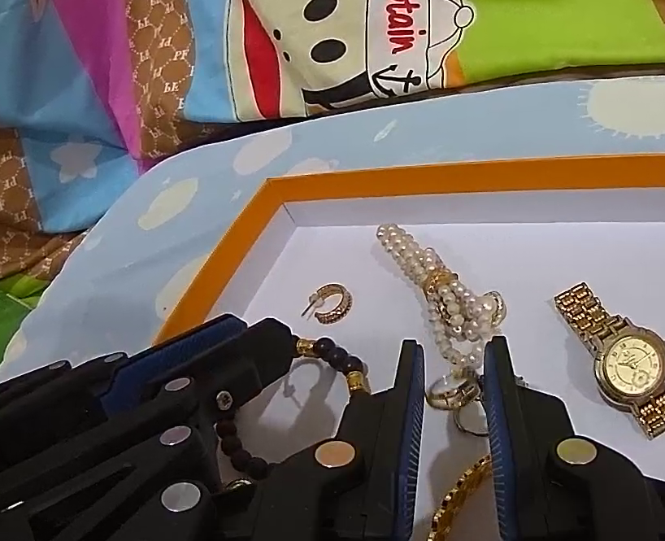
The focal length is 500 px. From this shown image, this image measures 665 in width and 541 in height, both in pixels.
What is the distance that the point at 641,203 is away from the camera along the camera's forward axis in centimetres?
15.1

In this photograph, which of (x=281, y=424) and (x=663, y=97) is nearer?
(x=281, y=424)

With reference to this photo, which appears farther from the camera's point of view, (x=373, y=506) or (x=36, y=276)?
(x=36, y=276)

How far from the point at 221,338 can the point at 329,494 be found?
0.095m

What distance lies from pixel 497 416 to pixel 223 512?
5.2 cm

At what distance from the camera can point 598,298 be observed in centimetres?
14.8

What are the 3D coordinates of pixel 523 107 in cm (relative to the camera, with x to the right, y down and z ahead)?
(9.9, -8.6, 24.4)

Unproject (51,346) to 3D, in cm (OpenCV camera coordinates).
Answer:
(-19.1, 5.2, 29.8)

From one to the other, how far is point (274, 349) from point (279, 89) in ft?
0.999

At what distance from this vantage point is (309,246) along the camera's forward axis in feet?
0.776

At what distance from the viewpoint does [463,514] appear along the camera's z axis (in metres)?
0.125

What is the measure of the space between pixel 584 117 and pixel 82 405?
9.50 inches

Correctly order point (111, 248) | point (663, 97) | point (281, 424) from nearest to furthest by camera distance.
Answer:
point (281, 424), point (663, 97), point (111, 248)

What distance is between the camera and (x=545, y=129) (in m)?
0.223

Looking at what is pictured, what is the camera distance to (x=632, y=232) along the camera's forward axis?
6.13 inches

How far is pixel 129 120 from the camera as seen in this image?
52.4cm

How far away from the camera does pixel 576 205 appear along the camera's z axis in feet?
0.542

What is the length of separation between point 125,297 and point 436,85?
25.0 cm

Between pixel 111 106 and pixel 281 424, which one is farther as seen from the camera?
pixel 111 106

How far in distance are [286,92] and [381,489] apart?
0.377 metres

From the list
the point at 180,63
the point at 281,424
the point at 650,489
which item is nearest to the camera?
the point at 650,489

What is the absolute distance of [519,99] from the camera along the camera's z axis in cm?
25.1

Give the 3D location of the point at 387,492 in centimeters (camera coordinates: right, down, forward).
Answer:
(0.7, 3.4, 7.3)
